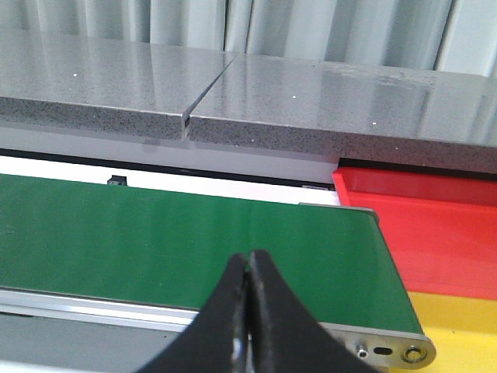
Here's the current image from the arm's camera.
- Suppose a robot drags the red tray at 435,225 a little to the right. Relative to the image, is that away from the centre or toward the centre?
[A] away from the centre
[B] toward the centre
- A
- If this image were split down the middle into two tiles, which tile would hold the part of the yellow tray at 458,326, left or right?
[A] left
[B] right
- B
